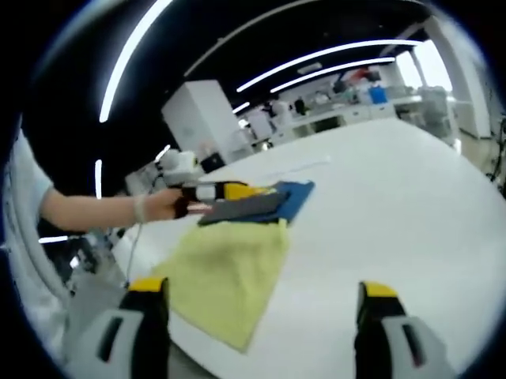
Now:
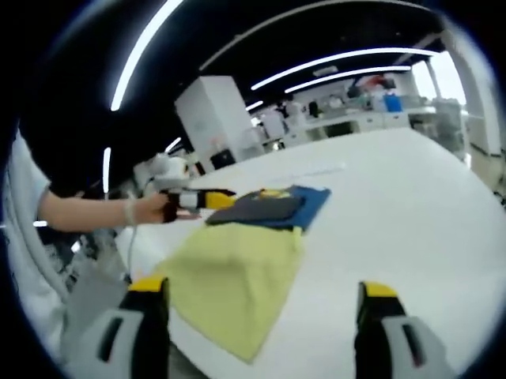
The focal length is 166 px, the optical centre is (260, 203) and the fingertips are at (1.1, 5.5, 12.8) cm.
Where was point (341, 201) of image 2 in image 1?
[326, 194]
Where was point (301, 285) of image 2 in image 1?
[288, 275]
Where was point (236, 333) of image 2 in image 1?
[230, 324]
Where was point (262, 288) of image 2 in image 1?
[252, 280]
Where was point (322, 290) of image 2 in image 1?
[307, 278]
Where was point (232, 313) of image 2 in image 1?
[225, 306]
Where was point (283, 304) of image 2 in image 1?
[270, 293]
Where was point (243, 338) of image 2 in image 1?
[236, 328]
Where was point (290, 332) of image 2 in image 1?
[281, 323]
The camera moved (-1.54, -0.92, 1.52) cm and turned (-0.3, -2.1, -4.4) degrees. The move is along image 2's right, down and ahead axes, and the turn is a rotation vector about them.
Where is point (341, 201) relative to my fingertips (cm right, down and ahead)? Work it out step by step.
Same point in image 1: (326, 194)
Lens distortion: small
Without the rotation = (326, 194) rotated by (0.3, 2.1, 4.4) degrees = (334, 198)
Shift in x = 334 - 341 = -7 px, too small to triangulate
Depth: about 32.8 cm
Right of the camera: about 17.7 cm
Down from the camera: about -0.3 cm
Offset = (right, down, depth) - fingertips = (17.7, -0.3, 32.8) - (1.1, 5.5, 12.8) = (16.6, -5.8, 20.0) cm
Would the fingertips close on that exact spot? no
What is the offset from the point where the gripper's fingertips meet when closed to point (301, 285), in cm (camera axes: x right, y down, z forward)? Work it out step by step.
Same point in image 1: (288, 275)
Lens distortion: too large to triangulate
Depth: about 19.8 cm
Right of the camera: about 5.5 cm
Down from the camera: about 11.0 cm
Offset = (right, down, depth) - fingertips = (5.5, 11.0, 19.8) - (1.1, 5.5, 12.8) = (4.4, 5.5, 7.0) cm
Would the fingertips close on that exact spot? no
